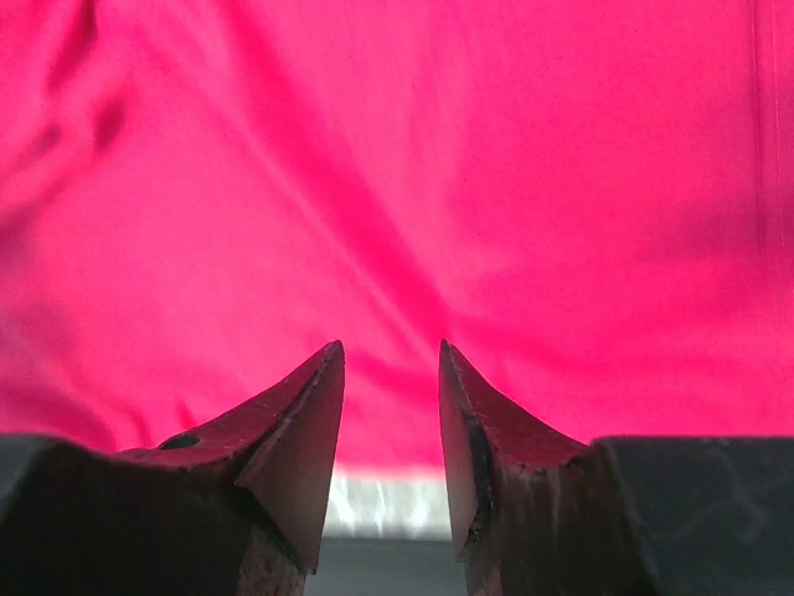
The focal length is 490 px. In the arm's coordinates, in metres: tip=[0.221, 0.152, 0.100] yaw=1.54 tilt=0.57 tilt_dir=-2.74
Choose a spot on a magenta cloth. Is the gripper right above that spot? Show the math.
Magenta cloth: at (246, 183)
Spot straight below the gripper: (448, 269)
Offset right in the picture: about -0.099 m
Offset up in the picture: about 0.038 m
Picture right, in the arm's axes = (cos(yaw), sin(yaw)) = (cos(1.54), sin(1.54)) = (0.031, 1.000)
Picture up, in the arm's axes = (-sin(yaw), cos(yaw)) = (-1.000, 0.031)
Move = offset right * picture right + offset up * picture up = -0.099 * (0.031, 1.000) + 0.038 * (-1.000, 0.031) = (-0.041, -0.098) m
Goal = tip + move = (0.221, 0.152) + (-0.041, -0.098) = (0.180, 0.054) m
Length of the move = sqrt((-0.041)^2 + (-0.098)^2) = 0.106 m
Lined up (within 0.02 m)? 0.106 >= 0.02, so no
